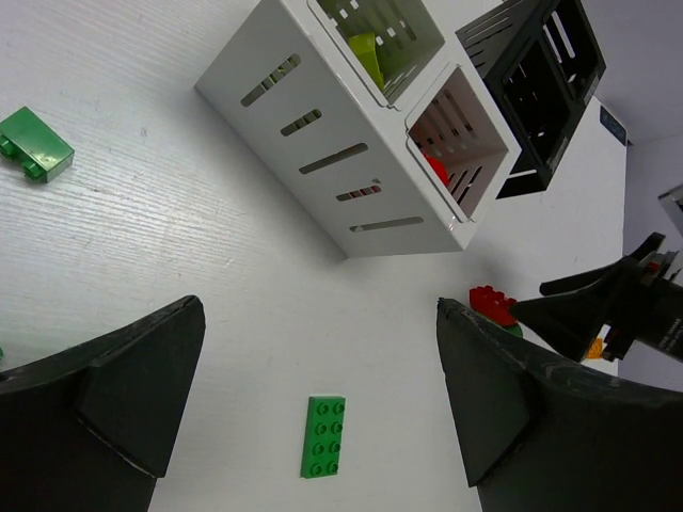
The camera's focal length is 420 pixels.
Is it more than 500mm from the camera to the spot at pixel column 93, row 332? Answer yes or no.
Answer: no
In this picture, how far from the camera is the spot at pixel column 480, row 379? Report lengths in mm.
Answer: 104mm
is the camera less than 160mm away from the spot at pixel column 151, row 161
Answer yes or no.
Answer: no
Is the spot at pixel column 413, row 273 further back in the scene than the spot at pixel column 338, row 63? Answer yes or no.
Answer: yes
